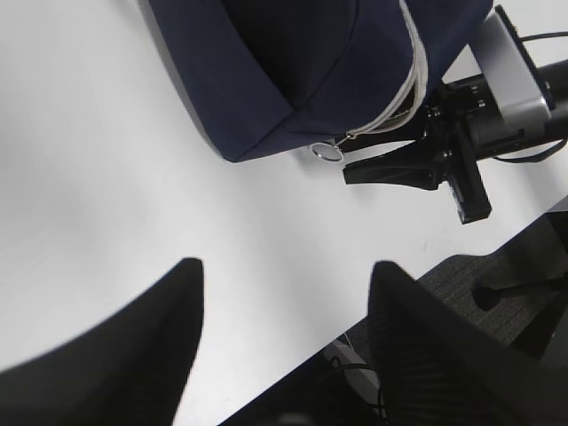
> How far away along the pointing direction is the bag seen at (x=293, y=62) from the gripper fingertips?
0.153m
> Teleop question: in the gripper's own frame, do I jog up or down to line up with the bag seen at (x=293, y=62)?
Up
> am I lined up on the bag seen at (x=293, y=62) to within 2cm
No
